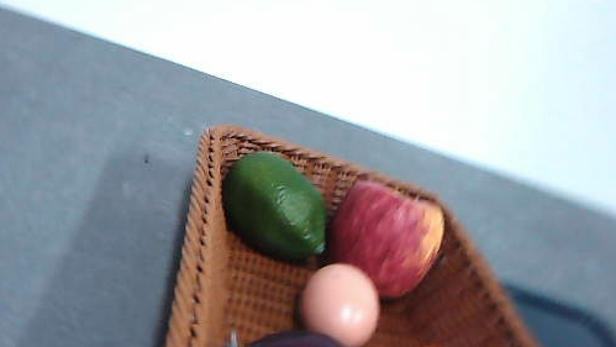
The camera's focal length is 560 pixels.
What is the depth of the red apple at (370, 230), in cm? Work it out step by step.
Physical size ≈ 6.8 cm
Endpoints: (337, 211), (431, 265)
Apparent size = √((431 - 337)² + (265 - 211)²) = 108 px
Distance = focal length × physical size / apparent size = 560 × 6.8 / 108 = 35.3 cm
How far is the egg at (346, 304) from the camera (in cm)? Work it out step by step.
Physical size ≈ 4.4 cm
Endpoints: (305, 285), (378, 320)
Apparent size = √((378 - 305)² + (320 - 285)²) = 81 px
Distance = focal length × physical size / apparent size = 560 × 4.4 / 81 = 30.4 cm
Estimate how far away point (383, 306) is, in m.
0.38
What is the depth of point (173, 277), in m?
0.35
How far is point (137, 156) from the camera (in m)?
0.46
